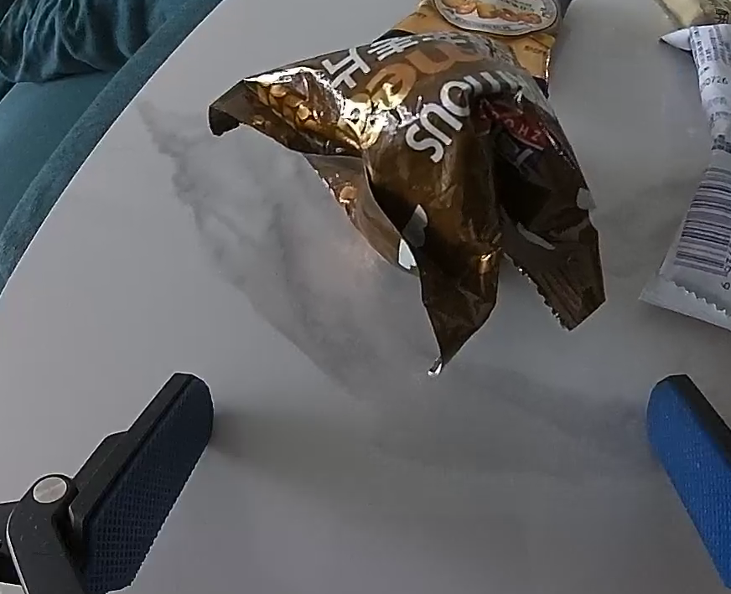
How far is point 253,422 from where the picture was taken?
0.12 meters

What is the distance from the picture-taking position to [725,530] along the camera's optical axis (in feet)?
0.21

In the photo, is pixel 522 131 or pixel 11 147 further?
pixel 11 147

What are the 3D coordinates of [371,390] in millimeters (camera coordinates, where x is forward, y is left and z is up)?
(120, -1, -22)

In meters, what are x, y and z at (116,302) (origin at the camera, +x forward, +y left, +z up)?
(0.139, 0.073, -0.003)

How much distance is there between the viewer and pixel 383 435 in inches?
4.52

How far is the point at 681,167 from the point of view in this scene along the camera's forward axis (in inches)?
5.58

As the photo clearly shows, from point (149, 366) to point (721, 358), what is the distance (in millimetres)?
151

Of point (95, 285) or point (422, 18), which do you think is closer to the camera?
point (95, 285)

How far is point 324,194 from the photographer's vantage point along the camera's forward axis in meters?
0.15

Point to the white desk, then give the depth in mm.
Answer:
(338, 504), 108 mm

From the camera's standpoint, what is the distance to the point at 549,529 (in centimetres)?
10.0

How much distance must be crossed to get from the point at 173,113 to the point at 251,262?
0.08 meters

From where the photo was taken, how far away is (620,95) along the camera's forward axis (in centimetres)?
16.0

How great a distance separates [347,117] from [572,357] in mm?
77

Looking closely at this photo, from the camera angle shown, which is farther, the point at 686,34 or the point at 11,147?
the point at 11,147

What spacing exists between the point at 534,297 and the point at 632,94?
0.322ft

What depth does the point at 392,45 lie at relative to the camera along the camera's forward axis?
96 mm
